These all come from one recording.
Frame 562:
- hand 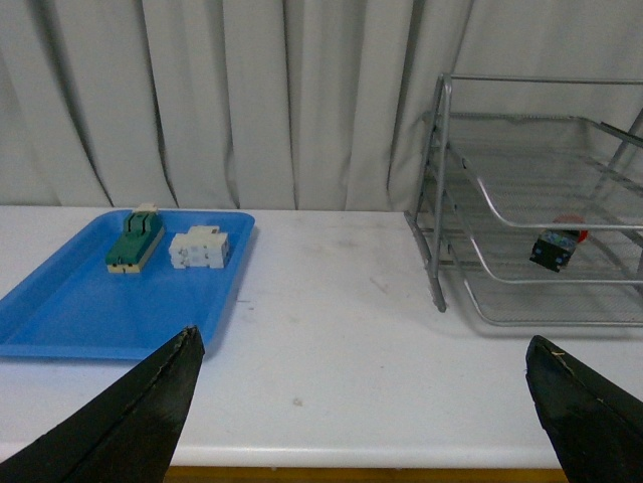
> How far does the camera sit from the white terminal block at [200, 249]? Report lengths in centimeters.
roughly 57.7 cm
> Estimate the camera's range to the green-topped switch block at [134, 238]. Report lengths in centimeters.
roughly 60.1 cm
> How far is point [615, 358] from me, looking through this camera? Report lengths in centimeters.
roughly 45.4 cm
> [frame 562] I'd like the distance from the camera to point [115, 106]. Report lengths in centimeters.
roughly 64.4 cm
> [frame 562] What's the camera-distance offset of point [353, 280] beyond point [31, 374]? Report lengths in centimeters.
roughly 15.5 cm
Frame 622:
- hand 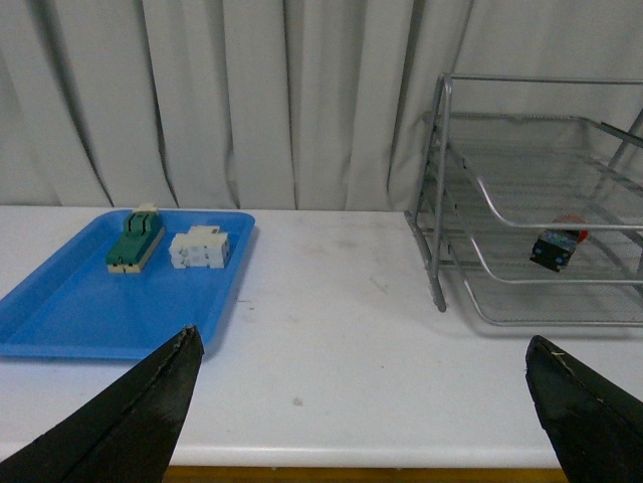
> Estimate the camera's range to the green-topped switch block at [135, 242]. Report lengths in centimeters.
roughly 59.4 cm
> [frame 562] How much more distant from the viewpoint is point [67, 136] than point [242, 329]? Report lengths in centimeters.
roughly 18.6 cm
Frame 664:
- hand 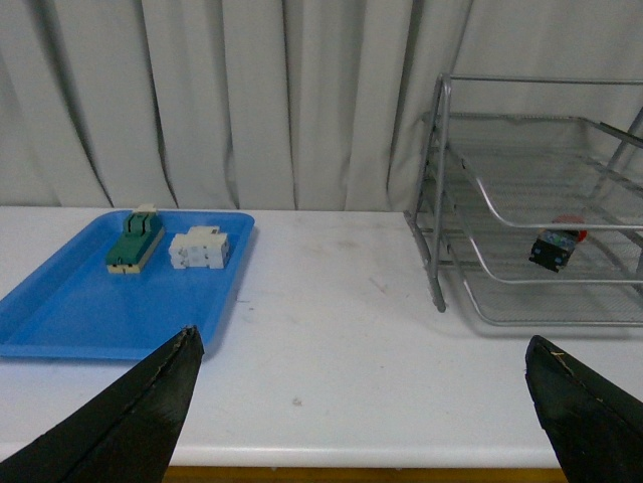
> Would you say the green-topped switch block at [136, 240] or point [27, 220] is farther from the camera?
point [27, 220]
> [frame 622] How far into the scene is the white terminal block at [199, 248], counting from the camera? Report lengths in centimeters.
roughly 57.6 cm
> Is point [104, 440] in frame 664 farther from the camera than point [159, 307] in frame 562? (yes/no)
no
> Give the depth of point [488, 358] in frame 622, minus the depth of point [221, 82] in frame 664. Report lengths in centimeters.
-17.3 cm
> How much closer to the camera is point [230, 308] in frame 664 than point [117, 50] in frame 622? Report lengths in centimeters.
8.0 cm
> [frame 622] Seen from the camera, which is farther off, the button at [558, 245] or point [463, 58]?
point [463, 58]
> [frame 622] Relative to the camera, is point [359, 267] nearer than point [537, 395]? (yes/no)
no
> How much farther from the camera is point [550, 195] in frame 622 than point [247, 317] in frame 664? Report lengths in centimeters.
18.7 cm
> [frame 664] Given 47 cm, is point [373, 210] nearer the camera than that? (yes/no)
no
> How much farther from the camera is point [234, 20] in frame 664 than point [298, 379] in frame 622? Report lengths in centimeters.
14.6 cm
